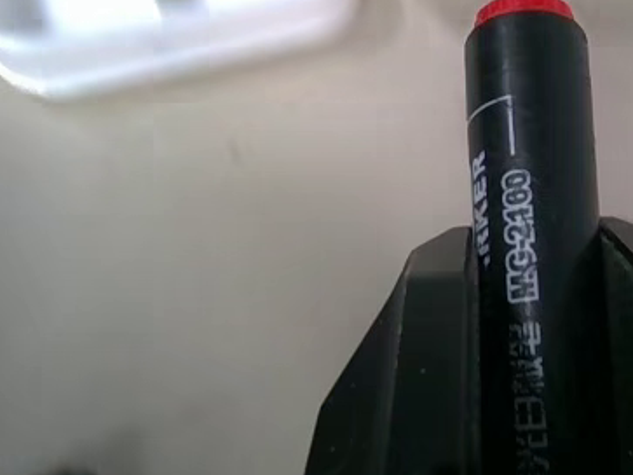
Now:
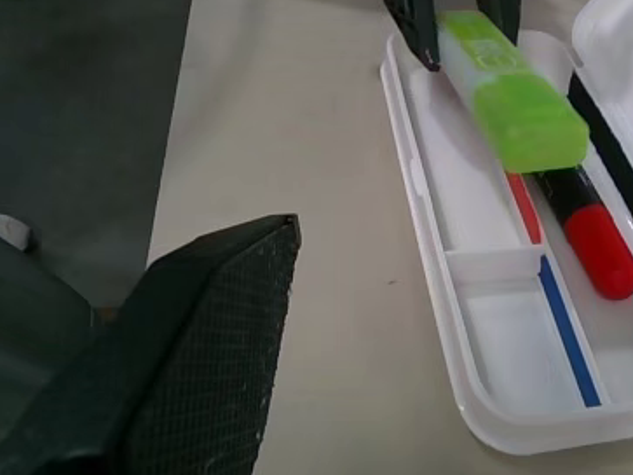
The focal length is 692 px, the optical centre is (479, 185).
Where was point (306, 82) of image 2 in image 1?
out of view
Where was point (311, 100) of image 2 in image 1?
out of view
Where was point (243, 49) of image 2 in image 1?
out of view
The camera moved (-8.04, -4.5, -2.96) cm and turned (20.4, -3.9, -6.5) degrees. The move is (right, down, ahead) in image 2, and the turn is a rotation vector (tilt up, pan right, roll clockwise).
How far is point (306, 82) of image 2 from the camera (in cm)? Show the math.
Match in image 1: out of view, so can't triangulate
Depth ≈ 30.4 cm
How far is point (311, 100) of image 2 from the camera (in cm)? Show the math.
Match in image 1: out of view, so can't triangulate
Depth ≈ 29.7 cm
